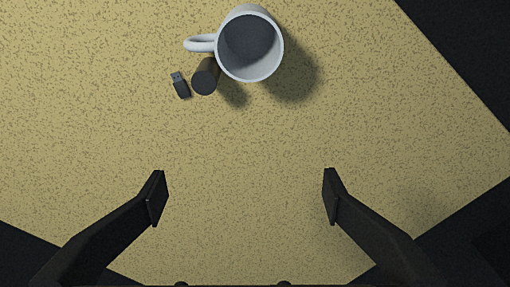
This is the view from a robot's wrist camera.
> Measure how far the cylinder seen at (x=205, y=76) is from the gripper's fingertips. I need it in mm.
178 mm
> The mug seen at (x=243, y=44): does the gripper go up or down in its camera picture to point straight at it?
up
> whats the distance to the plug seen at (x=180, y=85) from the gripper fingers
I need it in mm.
246 mm
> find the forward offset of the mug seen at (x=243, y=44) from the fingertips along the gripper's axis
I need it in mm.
232 mm
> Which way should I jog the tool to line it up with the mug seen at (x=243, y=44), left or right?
left
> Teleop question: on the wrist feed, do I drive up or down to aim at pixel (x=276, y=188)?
down
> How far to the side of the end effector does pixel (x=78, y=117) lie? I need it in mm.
left by 240 mm
